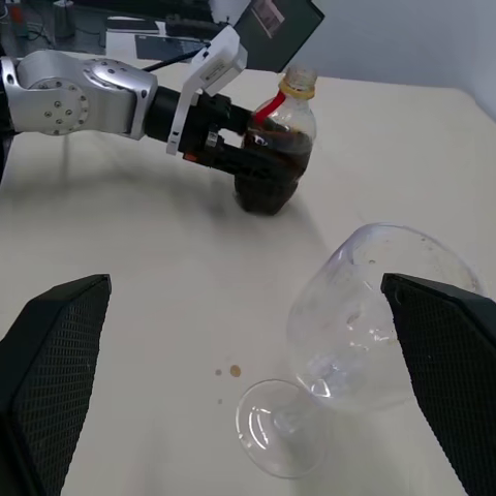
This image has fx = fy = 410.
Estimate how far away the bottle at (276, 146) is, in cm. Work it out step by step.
Actual size: about 14.1 cm
Endpoints: (257, 212), (300, 68)
Size in the image = sqrt((300 - 257)^2 + (212 - 68)^2) = 150 px
Distance = focal length * actual size / size in the image = 410 * 14.1 / 150 = 38.5 cm
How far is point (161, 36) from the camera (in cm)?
104.1
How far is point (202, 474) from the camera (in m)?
0.258
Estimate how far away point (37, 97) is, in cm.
31.9
